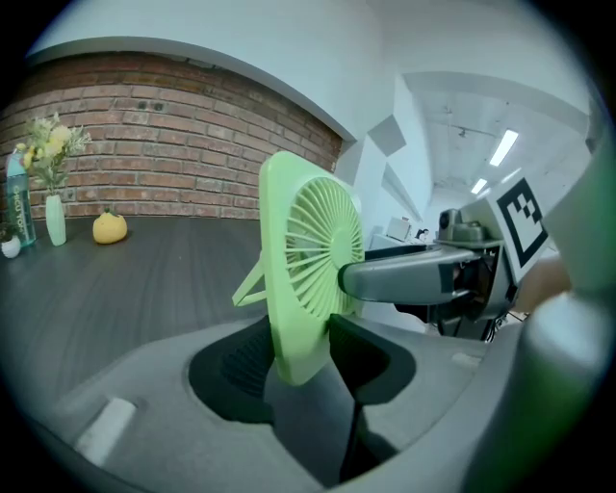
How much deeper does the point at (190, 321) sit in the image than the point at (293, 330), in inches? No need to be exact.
From the viewpoint, the point at (190, 321) is farther than the point at (293, 330) by approximately 3 in.
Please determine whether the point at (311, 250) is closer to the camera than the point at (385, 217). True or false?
True.
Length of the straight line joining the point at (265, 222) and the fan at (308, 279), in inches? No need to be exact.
The distance from the point at (265, 222) to the fan at (308, 279) is 2 in.
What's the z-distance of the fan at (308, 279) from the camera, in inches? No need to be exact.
The camera depth at the fan at (308, 279) is 4 in.
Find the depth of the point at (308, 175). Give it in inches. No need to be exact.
The depth of the point at (308, 175) is 4 in.
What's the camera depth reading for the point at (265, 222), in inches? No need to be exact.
Along the camera's viewing axis, the point at (265, 222) is 3 in out.
